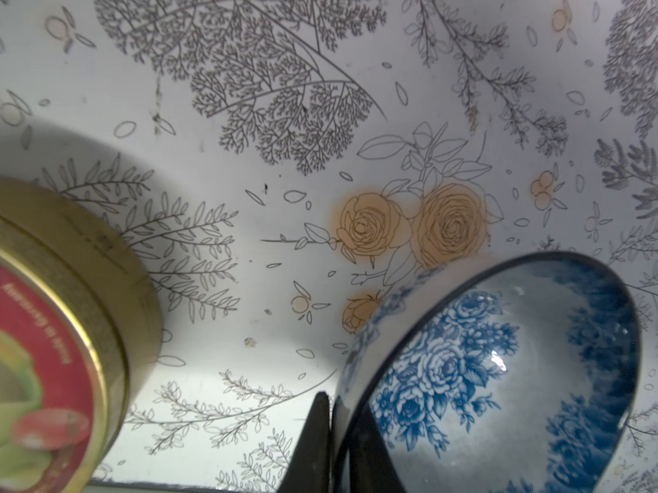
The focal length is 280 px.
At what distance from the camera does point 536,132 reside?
125 mm

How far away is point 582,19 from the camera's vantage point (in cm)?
11.7

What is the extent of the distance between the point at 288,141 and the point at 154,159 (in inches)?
1.85

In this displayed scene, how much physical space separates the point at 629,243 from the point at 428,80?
0.15m

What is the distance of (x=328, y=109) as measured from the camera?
4.14 inches

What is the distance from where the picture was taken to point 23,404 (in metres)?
0.07

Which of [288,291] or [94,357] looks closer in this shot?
[94,357]

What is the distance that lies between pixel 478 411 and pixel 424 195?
9.5 centimetres

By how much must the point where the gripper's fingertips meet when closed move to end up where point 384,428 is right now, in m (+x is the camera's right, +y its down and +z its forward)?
(0.020, 0.018, 0.016)

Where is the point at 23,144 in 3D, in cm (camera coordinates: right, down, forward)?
(-9.6, -3.0, 8.9)

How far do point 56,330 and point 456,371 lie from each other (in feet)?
0.46

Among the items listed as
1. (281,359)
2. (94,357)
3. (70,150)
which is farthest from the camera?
(281,359)

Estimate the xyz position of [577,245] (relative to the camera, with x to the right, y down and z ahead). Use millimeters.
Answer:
(135, -1, 146)

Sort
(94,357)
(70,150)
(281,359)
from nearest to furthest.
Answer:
(94,357)
(70,150)
(281,359)

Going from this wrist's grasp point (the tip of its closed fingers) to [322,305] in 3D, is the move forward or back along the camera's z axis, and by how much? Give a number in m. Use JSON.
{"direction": "forward", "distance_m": 0.029}

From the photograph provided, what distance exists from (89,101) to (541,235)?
0.20 metres

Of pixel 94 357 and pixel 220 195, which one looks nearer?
pixel 94 357

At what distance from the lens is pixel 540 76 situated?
120 mm

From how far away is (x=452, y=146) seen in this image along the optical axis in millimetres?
119

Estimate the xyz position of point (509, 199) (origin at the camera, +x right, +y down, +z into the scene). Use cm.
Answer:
(8.7, -2.1, 13.1)

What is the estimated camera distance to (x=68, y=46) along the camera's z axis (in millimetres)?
86

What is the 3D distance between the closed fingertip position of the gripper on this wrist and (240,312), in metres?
0.05

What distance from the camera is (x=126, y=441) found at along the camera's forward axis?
0.12 meters

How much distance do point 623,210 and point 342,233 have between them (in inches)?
6.29

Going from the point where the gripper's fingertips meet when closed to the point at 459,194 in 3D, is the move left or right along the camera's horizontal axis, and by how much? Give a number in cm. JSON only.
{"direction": "right", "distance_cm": 5.7}

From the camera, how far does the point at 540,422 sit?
0.379 ft

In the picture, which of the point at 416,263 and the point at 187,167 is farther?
the point at 416,263
